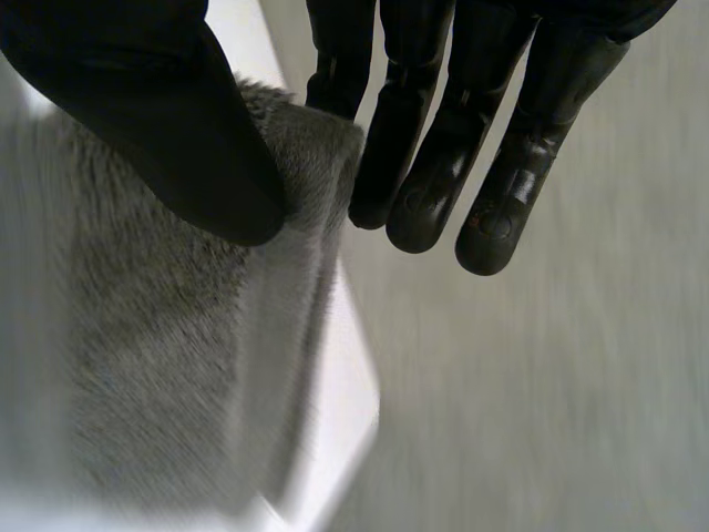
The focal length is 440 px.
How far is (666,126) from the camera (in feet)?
1.62

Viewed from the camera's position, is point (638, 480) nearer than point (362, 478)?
Yes

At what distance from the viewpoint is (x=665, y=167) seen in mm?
499

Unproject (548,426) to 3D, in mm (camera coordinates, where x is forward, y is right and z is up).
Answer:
(567, 259, -214)

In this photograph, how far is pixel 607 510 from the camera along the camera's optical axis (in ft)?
1.81

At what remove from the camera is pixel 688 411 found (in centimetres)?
51.4

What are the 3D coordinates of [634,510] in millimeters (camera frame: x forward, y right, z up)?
(543, 356, -311)

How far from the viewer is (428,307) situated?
0.60 m

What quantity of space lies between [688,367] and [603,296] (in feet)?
0.40

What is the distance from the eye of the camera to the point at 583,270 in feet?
1.76

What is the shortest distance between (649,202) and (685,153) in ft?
0.21

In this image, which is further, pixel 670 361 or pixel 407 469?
pixel 407 469

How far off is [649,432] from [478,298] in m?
0.26

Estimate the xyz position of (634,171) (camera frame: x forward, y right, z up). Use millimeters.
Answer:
(509, 334, 107)

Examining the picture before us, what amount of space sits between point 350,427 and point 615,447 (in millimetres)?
335

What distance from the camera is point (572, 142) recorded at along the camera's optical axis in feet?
1.73

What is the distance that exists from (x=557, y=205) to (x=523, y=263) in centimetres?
8.2

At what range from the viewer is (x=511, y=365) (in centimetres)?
57.5

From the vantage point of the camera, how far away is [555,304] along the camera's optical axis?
550mm

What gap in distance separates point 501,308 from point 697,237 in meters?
0.23

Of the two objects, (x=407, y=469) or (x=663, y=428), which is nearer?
(x=663, y=428)
